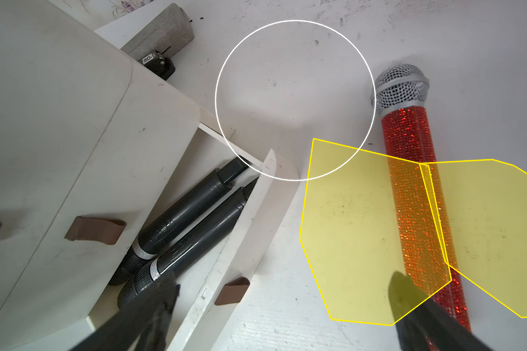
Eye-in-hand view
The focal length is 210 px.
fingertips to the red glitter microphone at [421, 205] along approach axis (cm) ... 8.3
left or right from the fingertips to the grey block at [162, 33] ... left
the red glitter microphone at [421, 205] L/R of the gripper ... right
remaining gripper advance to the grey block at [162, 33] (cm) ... 35.7
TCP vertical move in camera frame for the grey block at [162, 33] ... up
